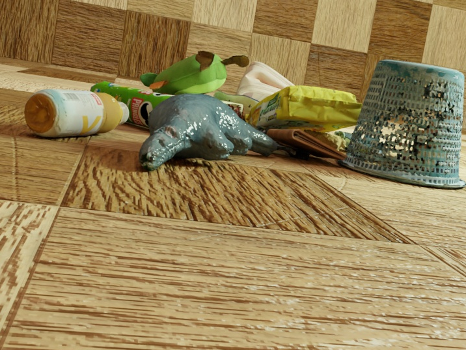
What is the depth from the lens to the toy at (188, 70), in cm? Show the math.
Opposite edges: (140, 78), (248, 59)
Physical size parallel to the image plane ≈ 24.0 cm
Size in the image = √((248 − 140)² + (78 − 59)²) = 110 px
Focal length ≈ 600 px
Depth = focal length × physical size / size in the image = 600 × 24.0 / 110 = 130.9 cm
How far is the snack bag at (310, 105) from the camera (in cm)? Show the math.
Opposite edges: (249, 108), (360, 112)
Physical size parallel to the image plane ≈ 22.1 cm
Size in the image = √((360 − 249)² + (112 − 108)²) = 111 px
Depth = focal length × physical size / size in the image = 600 × 22.1 / 111 = 119.5 cm
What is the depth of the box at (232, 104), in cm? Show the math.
Opposite edges: (165, 95), (244, 114)
Physical size parallel to the image plane ≈ 16.9 cm
Size in the image = √((244 − 165)² + (114 − 95)²) = 81 px
Depth = focal length × physical size / size in the image = 600 × 16.9 / 81 = 125.2 cm
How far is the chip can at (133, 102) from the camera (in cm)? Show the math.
Opposite edges: (91, 86), (158, 104)
Physical size parallel to the image plane ≈ 13.0 cm
Size in the image = √((158 − 91)² + (104 − 86)²) = 69 px
Depth = focal length × physical size / size in the image = 600 × 13.0 / 69 = 113.0 cm
